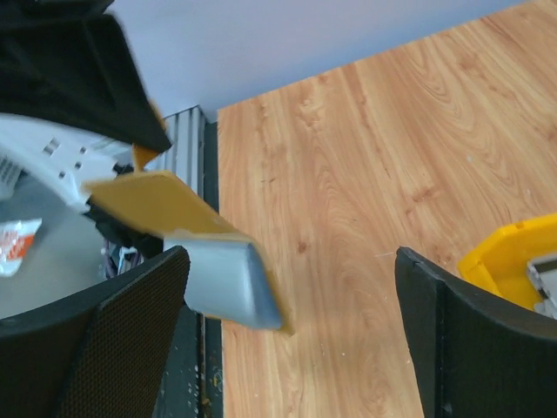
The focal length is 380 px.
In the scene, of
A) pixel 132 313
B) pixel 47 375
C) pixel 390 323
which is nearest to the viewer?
pixel 47 375

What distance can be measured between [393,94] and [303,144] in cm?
16.5

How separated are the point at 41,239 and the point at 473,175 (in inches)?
27.20

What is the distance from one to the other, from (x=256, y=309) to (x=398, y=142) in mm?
370

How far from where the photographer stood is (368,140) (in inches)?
21.48

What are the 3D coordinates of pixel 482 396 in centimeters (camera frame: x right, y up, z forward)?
(4.2, -3.8, 7.3)

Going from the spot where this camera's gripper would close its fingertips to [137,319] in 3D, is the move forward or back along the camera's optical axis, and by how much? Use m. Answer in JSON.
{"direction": "back", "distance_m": 0.042}

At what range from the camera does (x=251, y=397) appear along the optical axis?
0.400 m

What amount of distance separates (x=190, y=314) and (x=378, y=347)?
238 millimetres

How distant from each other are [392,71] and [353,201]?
10.42 inches

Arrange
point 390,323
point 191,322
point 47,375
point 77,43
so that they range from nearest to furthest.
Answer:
point 47,375, point 77,43, point 390,323, point 191,322

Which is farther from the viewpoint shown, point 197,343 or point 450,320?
point 197,343

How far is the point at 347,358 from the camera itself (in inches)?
15.25

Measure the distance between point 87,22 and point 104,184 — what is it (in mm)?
92

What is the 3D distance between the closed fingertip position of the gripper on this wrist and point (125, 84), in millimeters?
150

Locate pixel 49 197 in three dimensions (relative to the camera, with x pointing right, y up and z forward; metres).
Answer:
(-0.428, 0.022, 0.731)

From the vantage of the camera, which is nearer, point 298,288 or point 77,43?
point 77,43

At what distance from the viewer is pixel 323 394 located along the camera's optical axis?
377mm

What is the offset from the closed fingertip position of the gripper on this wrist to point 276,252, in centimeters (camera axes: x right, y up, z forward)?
(-0.7, -3.9, 34.2)

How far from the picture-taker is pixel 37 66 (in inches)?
6.96

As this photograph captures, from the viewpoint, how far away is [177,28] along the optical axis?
2.038ft

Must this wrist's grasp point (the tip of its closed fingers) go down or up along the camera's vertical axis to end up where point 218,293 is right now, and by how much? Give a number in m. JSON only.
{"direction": "down", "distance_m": 0.038}

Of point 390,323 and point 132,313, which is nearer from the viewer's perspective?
point 132,313

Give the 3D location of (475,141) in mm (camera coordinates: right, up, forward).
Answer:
(264, 90, 480)

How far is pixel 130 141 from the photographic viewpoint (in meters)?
0.226

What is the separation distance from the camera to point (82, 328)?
0.269ft

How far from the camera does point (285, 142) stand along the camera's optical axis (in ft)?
1.978
